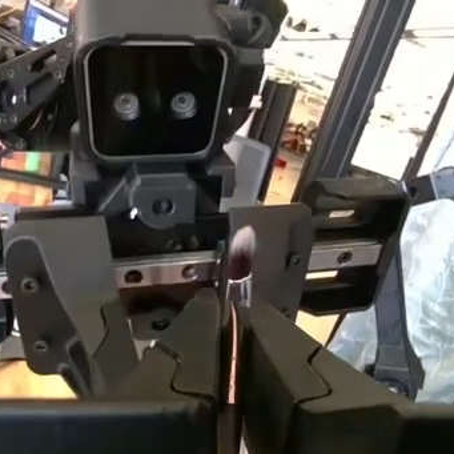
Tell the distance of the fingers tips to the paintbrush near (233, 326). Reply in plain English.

Straight-line range from the fingertips to the paintbrush near (233, 326): 20mm.

